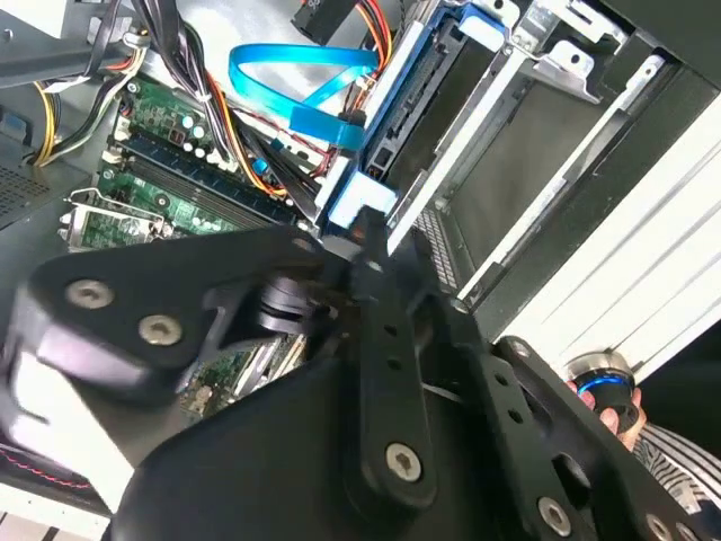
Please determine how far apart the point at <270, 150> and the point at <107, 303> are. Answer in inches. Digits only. 8.9
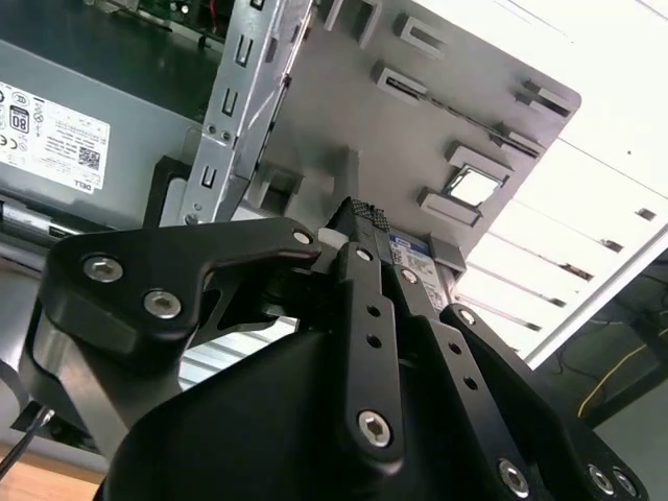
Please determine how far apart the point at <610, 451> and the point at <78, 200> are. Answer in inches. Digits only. 9.7
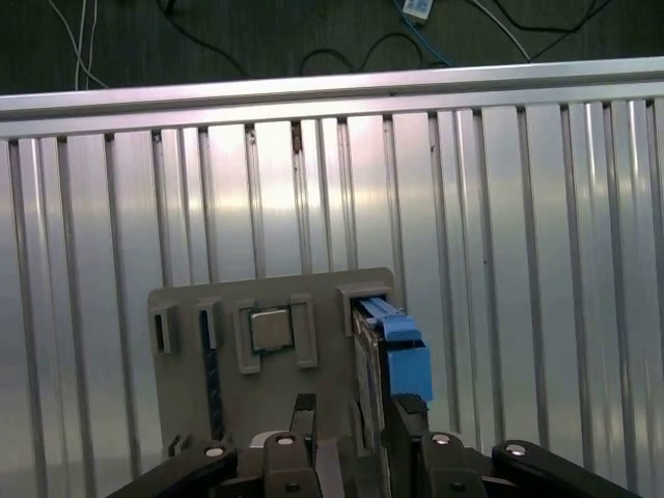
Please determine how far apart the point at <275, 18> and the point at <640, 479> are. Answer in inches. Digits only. 50.4
